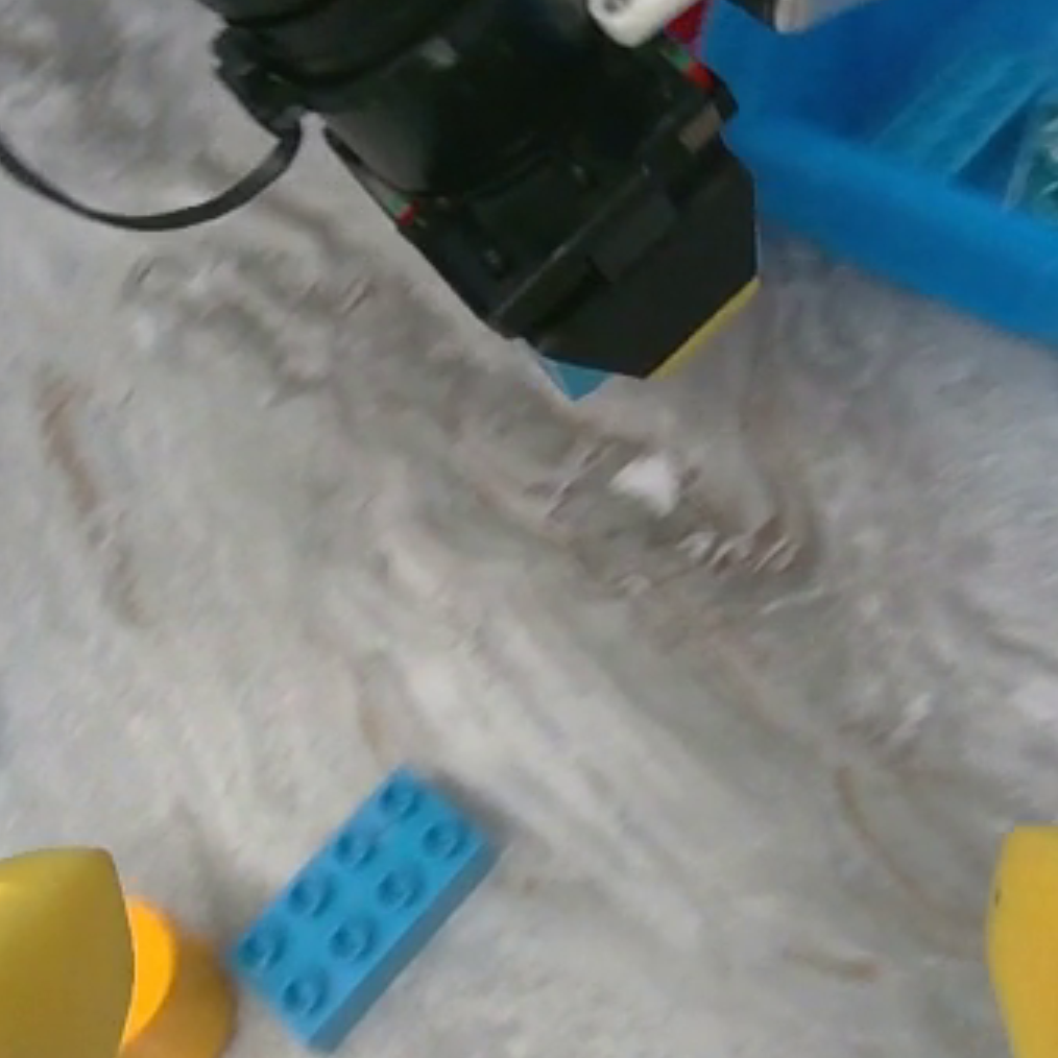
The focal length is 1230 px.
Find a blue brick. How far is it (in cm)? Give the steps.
Location: (367, 903)
Opposite edges: (272, 1009), (456, 808)
Span in the image = √((456 − 272)² + (1009 − 808)²) = 273 px
Real span ≈ 6.3 cm
Distance = focal length × real span / span in the image = 1230 × 6.3 / 273 = 28.4 cm
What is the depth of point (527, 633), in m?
0.36
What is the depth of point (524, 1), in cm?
21.7
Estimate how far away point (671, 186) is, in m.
0.25
